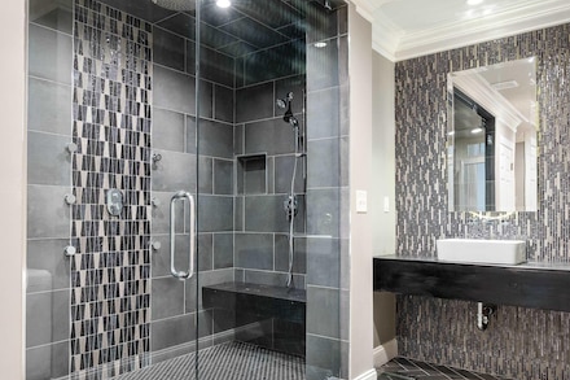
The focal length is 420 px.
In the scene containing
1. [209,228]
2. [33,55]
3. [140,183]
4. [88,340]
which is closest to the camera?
[33,55]

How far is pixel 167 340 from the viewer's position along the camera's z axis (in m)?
2.89

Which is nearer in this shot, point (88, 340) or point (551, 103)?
point (88, 340)

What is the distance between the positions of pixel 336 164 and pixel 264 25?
1.30 m

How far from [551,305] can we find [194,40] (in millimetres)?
2860

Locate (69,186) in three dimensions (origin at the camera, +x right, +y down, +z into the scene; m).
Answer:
(-1.29, -0.02, 2.44)

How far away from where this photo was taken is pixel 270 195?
3.67 metres

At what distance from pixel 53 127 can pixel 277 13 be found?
1722 mm

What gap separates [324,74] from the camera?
113 inches

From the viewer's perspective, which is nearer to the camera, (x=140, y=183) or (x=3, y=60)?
(x=3, y=60)

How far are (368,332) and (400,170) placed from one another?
4.81ft

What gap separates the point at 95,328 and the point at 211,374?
0.85 meters

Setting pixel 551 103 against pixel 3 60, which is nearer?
pixel 3 60

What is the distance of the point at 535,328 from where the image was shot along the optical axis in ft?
9.98

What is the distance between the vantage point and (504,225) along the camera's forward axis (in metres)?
3.20

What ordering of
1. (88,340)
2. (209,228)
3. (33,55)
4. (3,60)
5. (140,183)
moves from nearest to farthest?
(3,60)
(33,55)
(88,340)
(140,183)
(209,228)

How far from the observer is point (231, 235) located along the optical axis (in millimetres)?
3638

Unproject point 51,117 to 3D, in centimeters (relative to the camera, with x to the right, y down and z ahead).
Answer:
(-133, -41, 232)

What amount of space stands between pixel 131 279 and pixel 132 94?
4.34ft

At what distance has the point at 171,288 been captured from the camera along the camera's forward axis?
9.61 ft

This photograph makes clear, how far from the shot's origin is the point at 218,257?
3529 mm

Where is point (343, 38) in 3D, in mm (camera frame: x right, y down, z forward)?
(382, -989, 2801)

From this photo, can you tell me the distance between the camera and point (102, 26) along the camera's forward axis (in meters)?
2.76
